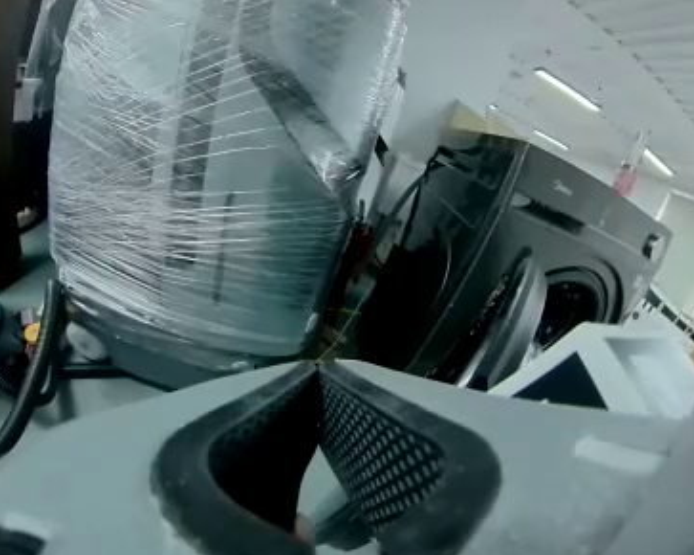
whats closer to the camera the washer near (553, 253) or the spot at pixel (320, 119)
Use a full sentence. Out of the washer near (553, 253) and the spot at pixel (320, 119), closest to the camera is the spot at pixel (320, 119).
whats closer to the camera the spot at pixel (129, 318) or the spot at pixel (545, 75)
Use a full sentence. Out of the spot at pixel (129, 318) and the spot at pixel (545, 75), closest to the camera is the spot at pixel (129, 318).
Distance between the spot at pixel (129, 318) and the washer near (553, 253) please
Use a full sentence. Measured point to point, the spot at pixel (129, 318) and the washer near (553, 253) are 0.908 m apart.
